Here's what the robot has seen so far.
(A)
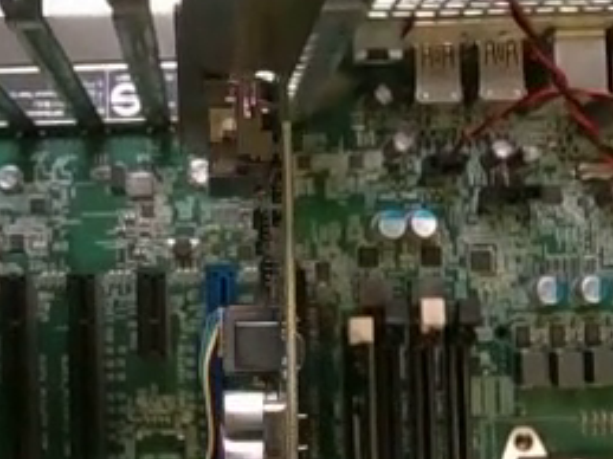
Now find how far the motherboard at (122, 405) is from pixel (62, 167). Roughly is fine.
7 cm.
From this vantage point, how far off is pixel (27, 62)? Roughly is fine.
20 cm.
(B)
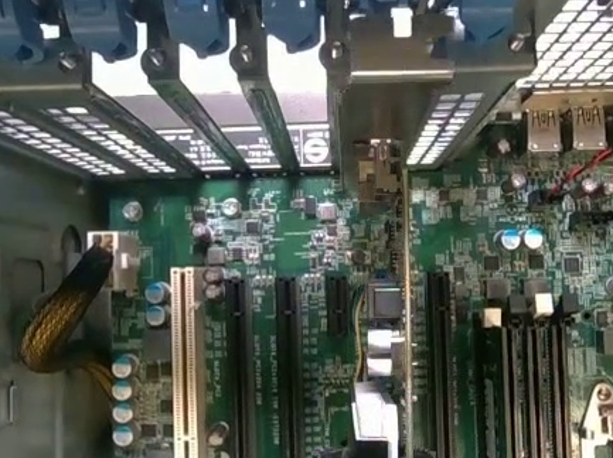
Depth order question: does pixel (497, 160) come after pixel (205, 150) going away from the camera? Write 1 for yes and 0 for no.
1
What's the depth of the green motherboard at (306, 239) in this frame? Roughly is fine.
23 cm.
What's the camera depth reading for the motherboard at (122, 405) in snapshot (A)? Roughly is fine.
27 cm.
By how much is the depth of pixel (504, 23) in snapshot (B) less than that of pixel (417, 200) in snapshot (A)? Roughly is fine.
17 cm.
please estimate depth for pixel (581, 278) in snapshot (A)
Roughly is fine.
29 cm.
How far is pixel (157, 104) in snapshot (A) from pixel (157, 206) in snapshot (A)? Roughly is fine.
4 cm.
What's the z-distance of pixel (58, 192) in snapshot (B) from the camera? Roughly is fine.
21 cm.
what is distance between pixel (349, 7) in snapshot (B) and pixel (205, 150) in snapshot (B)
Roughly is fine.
9 cm.
